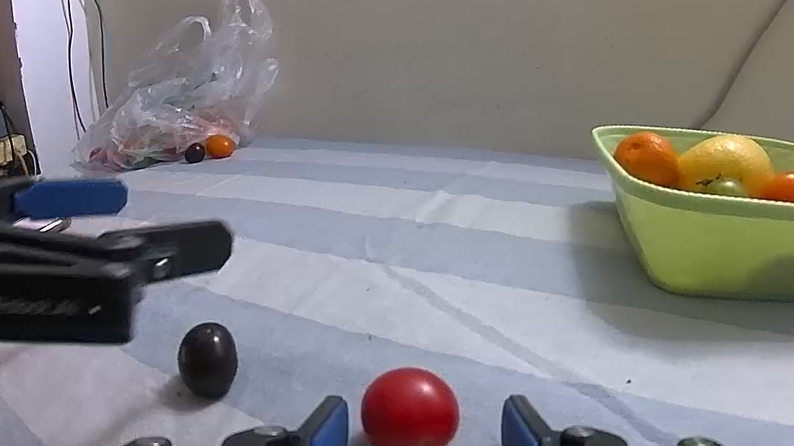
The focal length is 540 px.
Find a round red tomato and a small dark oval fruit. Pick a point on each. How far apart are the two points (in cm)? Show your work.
Round red tomato: at (409, 413), depth ≈ 13.4 cm
Small dark oval fruit: at (208, 359), depth ≈ 18.6 cm
Offset across the image ≈ 7.6 cm
Depth offset = 18.6 - 13.4 = 5.2 cm
Distance = √(offset across the image² + depth offset²) = √(7.6² + 5.2²) = 9.2 cm
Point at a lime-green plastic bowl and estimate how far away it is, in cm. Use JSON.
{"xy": [761, 258], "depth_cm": 20.5}
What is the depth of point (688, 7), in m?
0.40
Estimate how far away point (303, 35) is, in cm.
58.4
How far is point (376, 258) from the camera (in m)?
0.29
